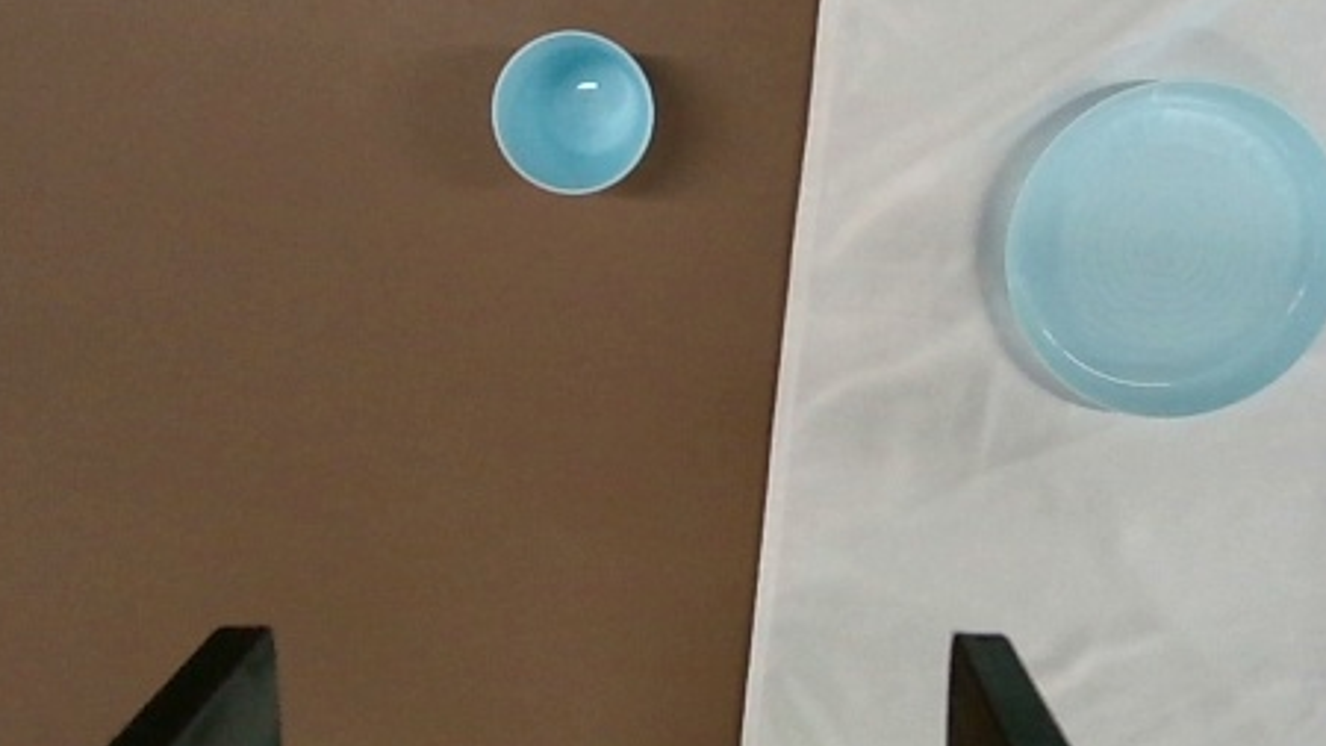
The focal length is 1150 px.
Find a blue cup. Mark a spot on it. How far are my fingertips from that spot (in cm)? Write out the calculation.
Where the fingertips would meet: pixel (612, 698), depth ≈ 16.4 cm
Blue cup: pixel (573, 113), depth ≈ 61.5 cm
Ahead = object depth − fingertip depth = 61.5 − 16.4 = 45.1 cm
Right of the fingertips ≈ -4.9 cm
Down from the fingertips ≈ -14.4 cm
Straight-line distance = √(ahead² + right² + down²) = √(45.1² + (-4.9)² + (-14.4)²) = 47.6 cm
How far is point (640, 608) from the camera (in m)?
0.671
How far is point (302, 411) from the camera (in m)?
0.654
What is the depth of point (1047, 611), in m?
0.666
